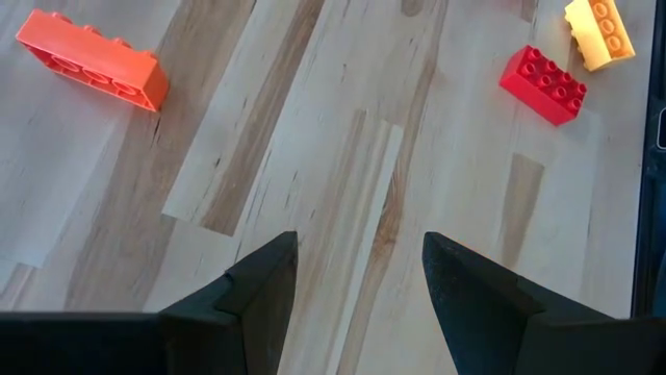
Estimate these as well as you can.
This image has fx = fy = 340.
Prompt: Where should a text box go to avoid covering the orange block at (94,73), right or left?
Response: right

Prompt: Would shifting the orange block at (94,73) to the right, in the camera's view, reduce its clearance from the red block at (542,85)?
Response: yes

